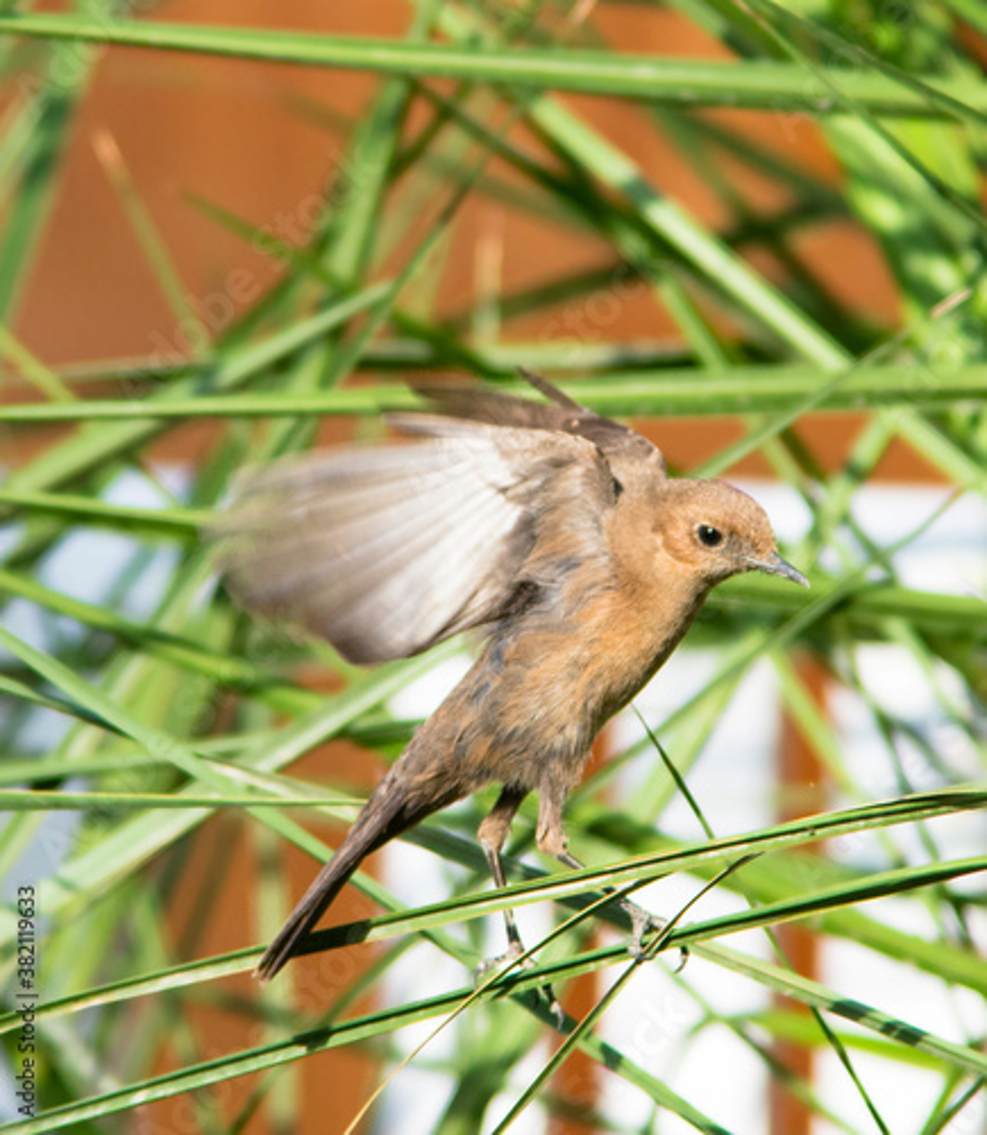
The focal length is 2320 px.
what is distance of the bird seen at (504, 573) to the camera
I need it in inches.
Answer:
From the lens, the bird seen at (504, 573) is about 20.4 inches away.
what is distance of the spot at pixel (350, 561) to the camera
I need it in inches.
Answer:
From the lens, the spot at pixel (350, 561) is about 18.5 inches away.
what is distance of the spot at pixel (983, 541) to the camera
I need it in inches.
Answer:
From the lens, the spot at pixel (983, 541) is about 28.4 inches away.
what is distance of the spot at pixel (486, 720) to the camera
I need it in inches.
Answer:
From the lens, the spot at pixel (486, 720) is about 21.2 inches away.
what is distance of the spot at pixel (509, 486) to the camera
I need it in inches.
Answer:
From the lens, the spot at pixel (509, 486) is about 20.0 inches away.
